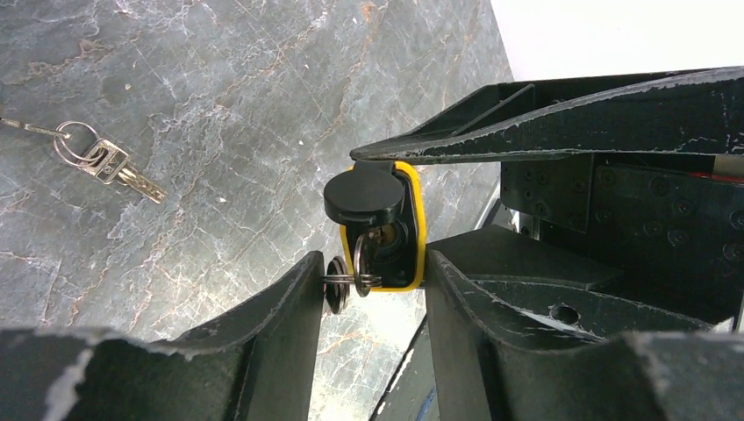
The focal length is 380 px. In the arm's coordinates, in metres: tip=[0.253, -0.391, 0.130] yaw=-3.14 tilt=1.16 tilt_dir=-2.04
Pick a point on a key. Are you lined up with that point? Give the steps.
Key: pixel (112, 168)
Spot straight below the gripper: (373, 259)
Offset right in the picture ≈ -0.064 m
Offset up in the picture ≈ 0.043 m
Picture right, in the arm's axes = (cos(yaw), sin(yaw)) = (cos(-3.14), sin(-3.14)) = (-1.000, -0.002)
Picture up, in the arm's axes = (-sin(yaw), cos(yaw)) = (0.002, -1.000)
Move = offset right × picture right + offset up × picture up = -0.064 × (-1.000, -0.002) + 0.043 × (0.002, -1.000) = (0.064, -0.043) m
Goal = tip + move = (0.253, -0.391) + (0.064, -0.043) = (0.317, -0.434) m
Distance to move = √(0.064² + (-0.043)²) = 0.077 m
Lined up (within 0.02 m)? 0.077 ≥ 0.02, so no
